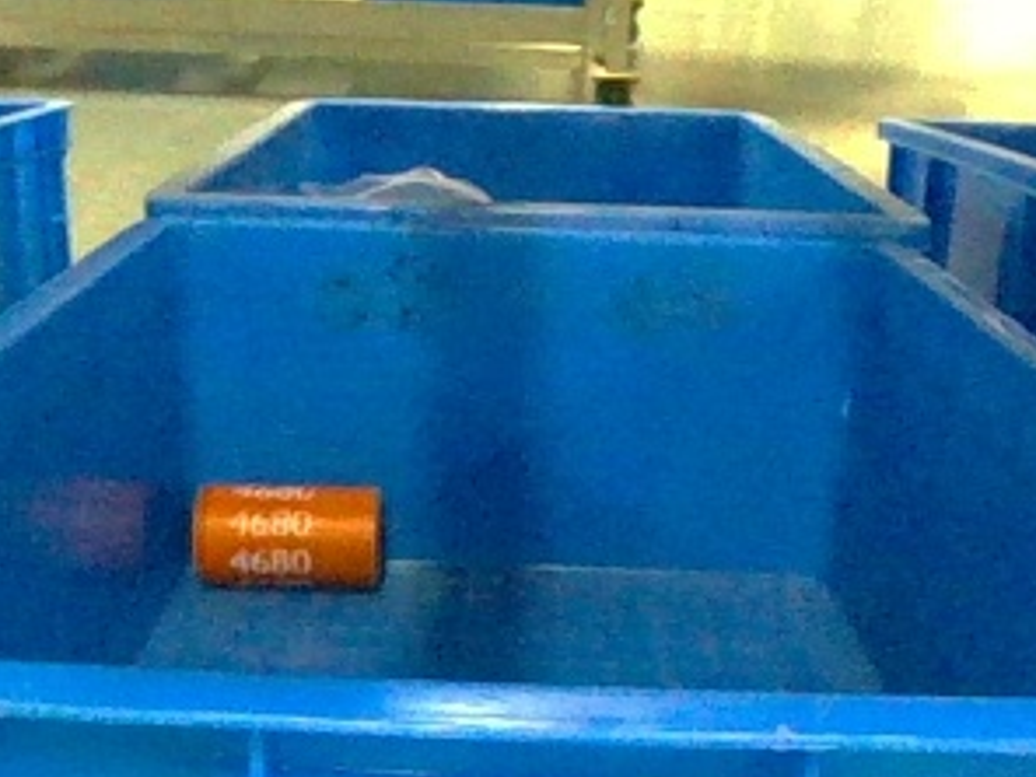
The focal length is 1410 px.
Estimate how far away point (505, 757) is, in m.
0.211
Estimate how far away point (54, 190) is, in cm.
98.1
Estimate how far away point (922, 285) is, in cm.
52.6
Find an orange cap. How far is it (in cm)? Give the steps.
Pixel: (264, 537)
Opposite edges: (193, 534), (379, 539)
Apparent size = √((379 - 193)² + (539 - 534)²) = 186 px
Physical size ≈ 7.9 cm
Distance from the camera = focal length · physical size / apparent size = 1410 · 7.9 / 186 = 59.9 cm
